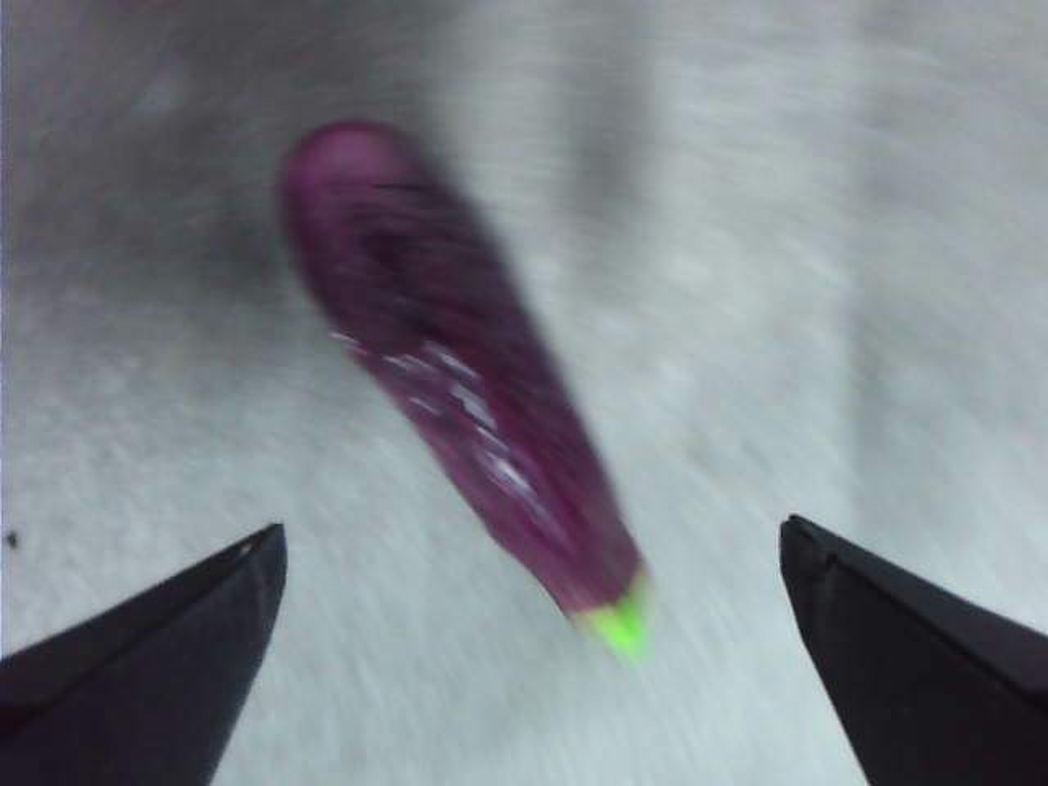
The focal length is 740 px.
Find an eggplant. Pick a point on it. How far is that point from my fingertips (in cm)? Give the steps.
Where the fingertips would meet: pixel (535, 544), depth ≈ 13.3 cm
Eggplant: pixel (465, 385), depth ≈ 17.9 cm
Ahead = object depth − fingertip depth = 17.9 − 13.3 = 4.6 cm
Right of the fingertips ≈ -1.7 cm
Down from the fingertips ≈ -2.9 cm
Distance = √(ahead² + right² + down²) = √(4.6² + (-1.7)² + (-2.9)²) = 5.7 cm
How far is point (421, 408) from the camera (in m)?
0.183
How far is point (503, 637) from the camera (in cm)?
22.8
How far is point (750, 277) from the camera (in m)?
0.258
